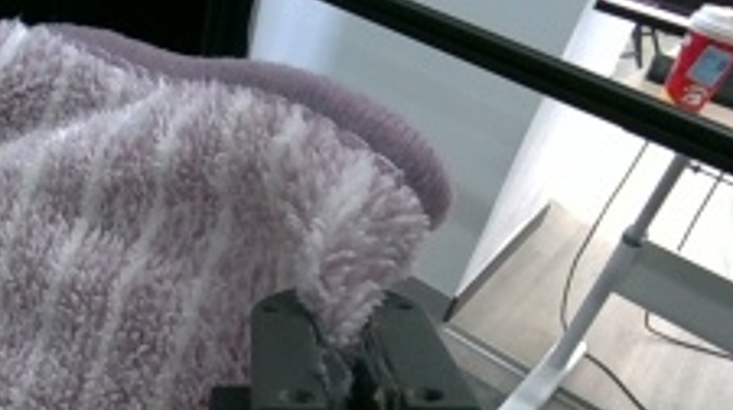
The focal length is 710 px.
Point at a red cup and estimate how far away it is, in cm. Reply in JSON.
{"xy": [724, 30], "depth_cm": 95.7}
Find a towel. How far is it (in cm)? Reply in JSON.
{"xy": [148, 183], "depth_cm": 11.0}
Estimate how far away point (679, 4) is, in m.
1.243
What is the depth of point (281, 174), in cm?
9.6
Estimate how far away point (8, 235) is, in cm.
12.0
